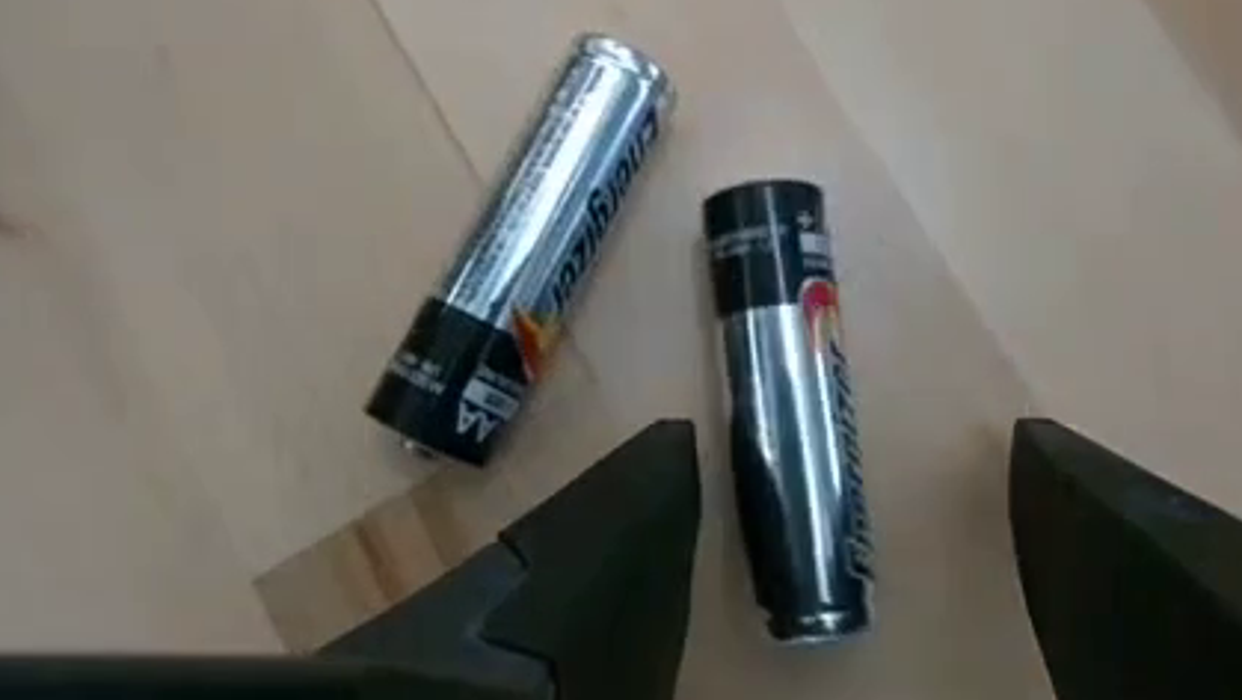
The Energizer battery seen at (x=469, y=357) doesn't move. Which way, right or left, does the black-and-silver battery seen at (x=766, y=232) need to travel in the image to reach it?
left
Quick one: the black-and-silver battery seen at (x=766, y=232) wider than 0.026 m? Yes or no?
No.
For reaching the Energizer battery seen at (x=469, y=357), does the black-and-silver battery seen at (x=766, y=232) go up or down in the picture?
down
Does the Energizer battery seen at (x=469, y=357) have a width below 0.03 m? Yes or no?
Yes.
